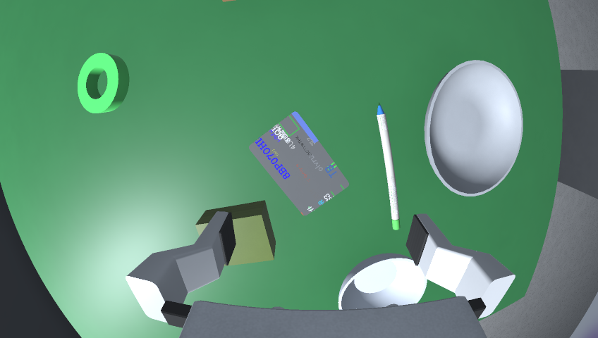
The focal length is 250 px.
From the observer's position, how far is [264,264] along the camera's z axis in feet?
0.85

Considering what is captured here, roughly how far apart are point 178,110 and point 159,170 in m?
0.06

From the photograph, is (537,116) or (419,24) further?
(537,116)

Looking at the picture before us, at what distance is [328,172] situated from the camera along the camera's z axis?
23.2 cm

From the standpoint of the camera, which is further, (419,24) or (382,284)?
(382,284)

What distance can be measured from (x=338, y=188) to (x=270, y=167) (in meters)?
0.07

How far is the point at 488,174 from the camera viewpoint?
218mm

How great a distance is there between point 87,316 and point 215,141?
0.43 meters

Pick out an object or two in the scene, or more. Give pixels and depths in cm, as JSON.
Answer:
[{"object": "card", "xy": [299, 164], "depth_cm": 22.9}, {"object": "bowl", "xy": [382, 283], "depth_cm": 26.7}, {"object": "pen", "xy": [388, 167], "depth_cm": 22.6}, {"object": "block", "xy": [247, 232], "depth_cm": 21.1}]

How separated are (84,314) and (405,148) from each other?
0.57 metres

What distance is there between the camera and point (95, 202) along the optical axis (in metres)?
0.23

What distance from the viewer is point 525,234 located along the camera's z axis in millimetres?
270

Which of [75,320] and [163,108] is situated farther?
[75,320]

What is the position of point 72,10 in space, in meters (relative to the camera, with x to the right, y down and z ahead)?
(-0.268, -0.187, 0.171)

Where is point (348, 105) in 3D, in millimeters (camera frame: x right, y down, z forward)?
(43, -56, 217)

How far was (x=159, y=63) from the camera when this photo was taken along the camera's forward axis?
200 mm

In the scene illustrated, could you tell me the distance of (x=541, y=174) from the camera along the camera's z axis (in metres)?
0.24

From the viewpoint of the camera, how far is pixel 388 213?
0.25m
